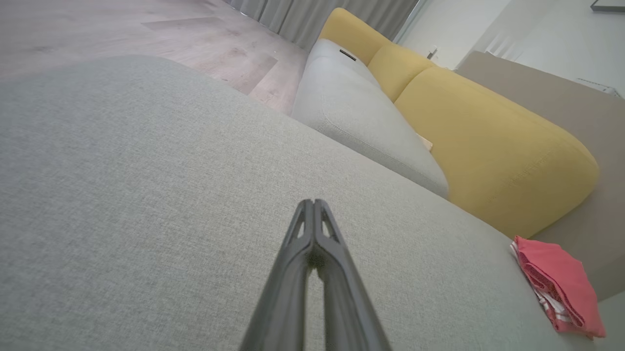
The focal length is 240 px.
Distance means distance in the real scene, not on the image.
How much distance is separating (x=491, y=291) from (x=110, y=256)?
17.72 inches

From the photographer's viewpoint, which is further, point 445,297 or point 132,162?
point 445,297

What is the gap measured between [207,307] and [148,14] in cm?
202.4

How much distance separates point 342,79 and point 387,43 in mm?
1927

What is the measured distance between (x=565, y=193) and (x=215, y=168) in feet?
3.273

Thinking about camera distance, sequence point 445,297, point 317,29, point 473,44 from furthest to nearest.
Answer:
point 317,29 → point 473,44 → point 445,297

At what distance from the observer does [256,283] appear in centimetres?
18.7

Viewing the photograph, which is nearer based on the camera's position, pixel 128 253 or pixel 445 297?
pixel 128 253

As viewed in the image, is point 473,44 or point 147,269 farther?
point 473,44

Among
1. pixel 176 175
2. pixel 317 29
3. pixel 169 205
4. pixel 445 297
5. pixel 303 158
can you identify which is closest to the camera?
pixel 169 205

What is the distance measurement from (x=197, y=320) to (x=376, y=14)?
3.950 meters

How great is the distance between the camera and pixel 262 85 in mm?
1554

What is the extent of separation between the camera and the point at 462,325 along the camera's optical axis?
0.263 metres

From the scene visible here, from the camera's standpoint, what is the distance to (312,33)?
3.314 m

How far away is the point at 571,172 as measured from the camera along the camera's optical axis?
2.185 ft

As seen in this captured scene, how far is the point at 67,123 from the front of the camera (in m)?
0.205

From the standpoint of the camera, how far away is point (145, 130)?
0.789ft

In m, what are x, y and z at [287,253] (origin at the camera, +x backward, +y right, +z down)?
(-0.075, -0.008, 0.021)

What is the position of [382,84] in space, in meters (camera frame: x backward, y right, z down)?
(-1.955, 0.580, -0.837)

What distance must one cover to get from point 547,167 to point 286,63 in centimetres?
219.7

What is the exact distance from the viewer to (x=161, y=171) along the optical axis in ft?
0.701

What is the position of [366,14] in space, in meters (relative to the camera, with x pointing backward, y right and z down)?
(-3.151, 0.737, -2.308)

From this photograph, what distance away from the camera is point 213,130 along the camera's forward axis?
0.292 m
